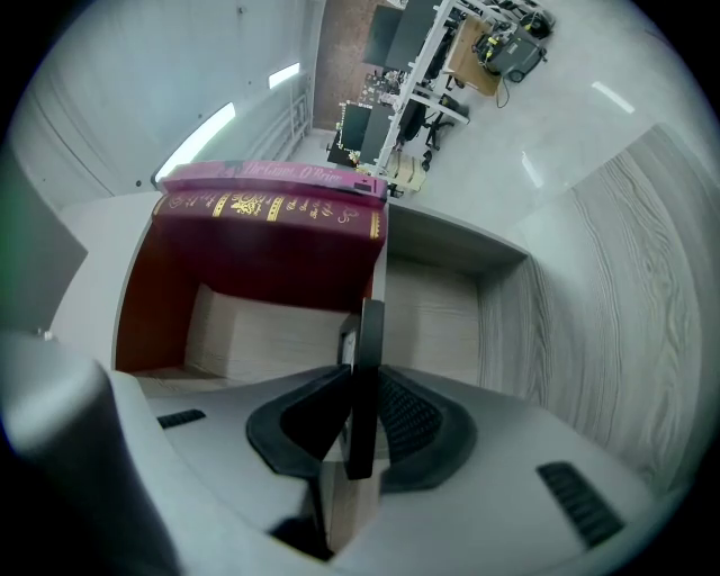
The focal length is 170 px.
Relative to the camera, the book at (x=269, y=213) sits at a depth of 11.0 cm.
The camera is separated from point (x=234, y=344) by 21.1 cm.
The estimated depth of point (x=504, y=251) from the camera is 22.5 cm.
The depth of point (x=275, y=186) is 12.2 cm.
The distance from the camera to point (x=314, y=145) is 312.6 cm.
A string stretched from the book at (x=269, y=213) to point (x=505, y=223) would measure 119.9 cm.
